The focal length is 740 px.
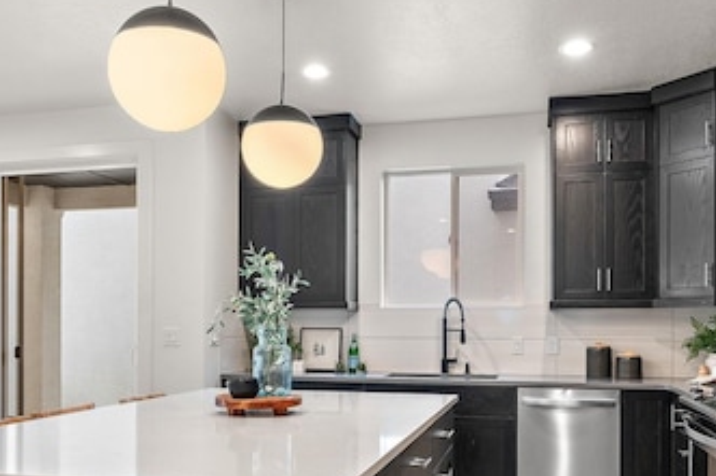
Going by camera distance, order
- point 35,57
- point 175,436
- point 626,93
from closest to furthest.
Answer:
point 175,436 → point 35,57 → point 626,93

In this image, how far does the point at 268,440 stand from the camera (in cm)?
198

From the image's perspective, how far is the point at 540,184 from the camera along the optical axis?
5207 millimetres

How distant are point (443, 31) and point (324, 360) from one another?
2532 mm

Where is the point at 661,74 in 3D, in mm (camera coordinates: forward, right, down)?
(4519, 1771, -940)

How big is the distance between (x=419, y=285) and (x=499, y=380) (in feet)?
3.40

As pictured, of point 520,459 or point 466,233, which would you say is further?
point 466,233

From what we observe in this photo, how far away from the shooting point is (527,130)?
5258 mm

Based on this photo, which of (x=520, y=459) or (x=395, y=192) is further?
(x=395, y=192)

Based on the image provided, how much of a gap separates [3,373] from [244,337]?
5.64 feet

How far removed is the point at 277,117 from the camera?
2.93 m

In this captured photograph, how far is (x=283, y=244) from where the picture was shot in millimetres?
5233

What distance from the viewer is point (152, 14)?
6.99ft

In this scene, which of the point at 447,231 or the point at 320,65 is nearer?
the point at 320,65

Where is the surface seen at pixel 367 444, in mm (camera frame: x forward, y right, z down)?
(1886, 25, 545)

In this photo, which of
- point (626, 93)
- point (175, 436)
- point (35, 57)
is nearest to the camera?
point (175, 436)

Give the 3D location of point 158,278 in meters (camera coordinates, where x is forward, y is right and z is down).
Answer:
(4.82, -1.32, 0.28)

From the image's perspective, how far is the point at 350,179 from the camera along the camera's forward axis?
5.24 m

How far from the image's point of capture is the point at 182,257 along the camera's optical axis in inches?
189

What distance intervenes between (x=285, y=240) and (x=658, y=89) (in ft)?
8.46

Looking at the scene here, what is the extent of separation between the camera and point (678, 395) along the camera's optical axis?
3.96 metres

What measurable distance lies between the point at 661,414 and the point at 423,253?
6.48ft

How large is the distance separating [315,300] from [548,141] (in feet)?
6.33
